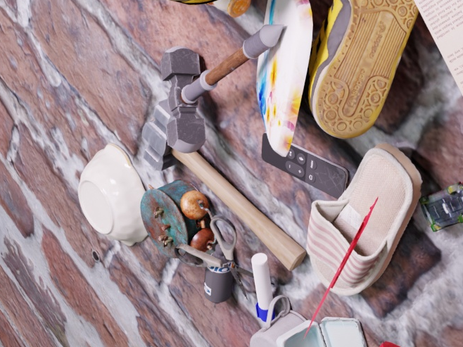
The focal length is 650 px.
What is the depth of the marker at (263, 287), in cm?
97.2
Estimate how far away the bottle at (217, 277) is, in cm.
104.4
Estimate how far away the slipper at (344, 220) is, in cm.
79.2
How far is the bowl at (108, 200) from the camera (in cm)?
120.4
